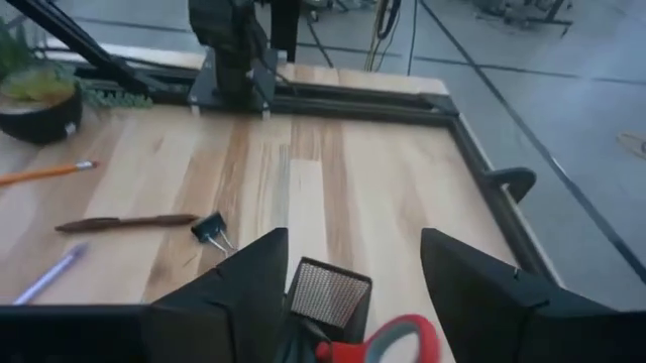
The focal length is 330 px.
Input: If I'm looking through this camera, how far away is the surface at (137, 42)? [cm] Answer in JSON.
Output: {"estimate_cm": 225.6}
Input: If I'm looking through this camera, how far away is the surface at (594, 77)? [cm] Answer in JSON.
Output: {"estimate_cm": 310.3}
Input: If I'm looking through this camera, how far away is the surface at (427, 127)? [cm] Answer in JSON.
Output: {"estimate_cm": 56.8}
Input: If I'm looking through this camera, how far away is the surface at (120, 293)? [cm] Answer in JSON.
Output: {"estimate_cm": 29.8}
